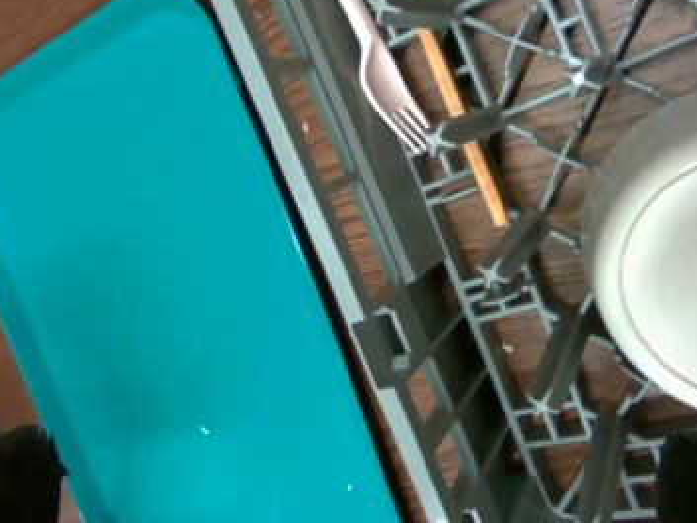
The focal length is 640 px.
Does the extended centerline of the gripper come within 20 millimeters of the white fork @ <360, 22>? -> Nope.
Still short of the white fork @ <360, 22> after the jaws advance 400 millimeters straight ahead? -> Nope.
